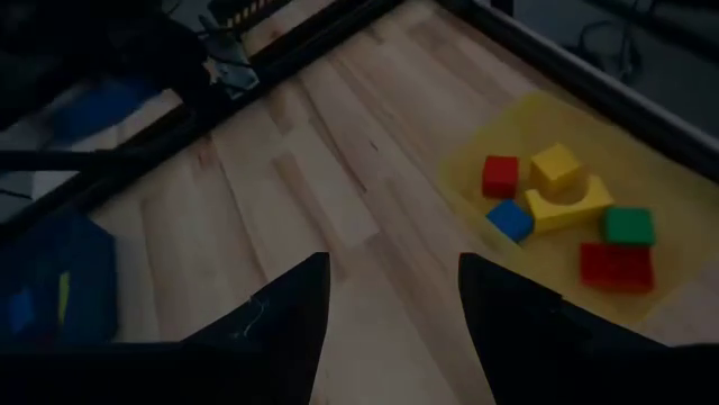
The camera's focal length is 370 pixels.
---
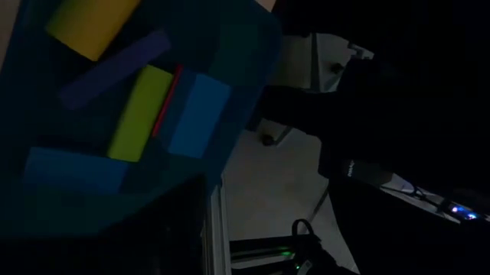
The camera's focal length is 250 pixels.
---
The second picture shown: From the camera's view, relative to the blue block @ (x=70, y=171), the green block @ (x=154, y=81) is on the right.
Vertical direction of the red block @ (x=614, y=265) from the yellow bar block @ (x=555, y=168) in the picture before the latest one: down
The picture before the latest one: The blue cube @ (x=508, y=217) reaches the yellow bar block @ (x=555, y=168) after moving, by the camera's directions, 45 millimetres right, 44 millimetres up and 6 millimetres forward.
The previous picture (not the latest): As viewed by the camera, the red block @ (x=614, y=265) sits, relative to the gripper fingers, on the right.
